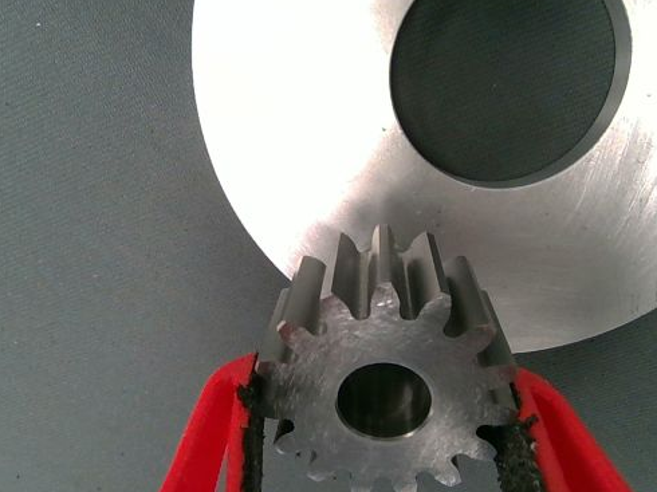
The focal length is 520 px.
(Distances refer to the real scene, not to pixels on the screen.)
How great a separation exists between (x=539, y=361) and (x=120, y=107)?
4.87 inches

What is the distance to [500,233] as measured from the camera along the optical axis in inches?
4.76

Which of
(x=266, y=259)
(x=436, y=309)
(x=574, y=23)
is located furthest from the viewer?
(x=266, y=259)

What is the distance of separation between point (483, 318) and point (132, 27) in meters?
0.10

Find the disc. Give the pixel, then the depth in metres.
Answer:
(317, 125), 0.115 metres

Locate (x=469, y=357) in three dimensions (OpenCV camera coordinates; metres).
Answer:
(0.021, 0.017, 0.078)

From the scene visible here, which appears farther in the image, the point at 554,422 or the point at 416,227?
the point at 416,227

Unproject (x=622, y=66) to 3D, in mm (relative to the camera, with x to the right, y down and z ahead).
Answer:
(63, -38, 110)

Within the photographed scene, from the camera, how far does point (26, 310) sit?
142 millimetres

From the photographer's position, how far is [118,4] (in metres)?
0.12

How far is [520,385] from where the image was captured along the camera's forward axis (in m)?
0.08

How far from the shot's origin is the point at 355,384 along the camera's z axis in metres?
0.09

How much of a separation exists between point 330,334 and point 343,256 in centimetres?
1.9

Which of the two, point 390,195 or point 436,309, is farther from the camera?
point 390,195

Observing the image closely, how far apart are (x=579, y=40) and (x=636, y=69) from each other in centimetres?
1.3

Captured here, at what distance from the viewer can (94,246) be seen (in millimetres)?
134

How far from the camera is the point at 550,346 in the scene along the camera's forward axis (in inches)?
5.11

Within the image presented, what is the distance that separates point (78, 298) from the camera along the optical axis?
0.14 meters
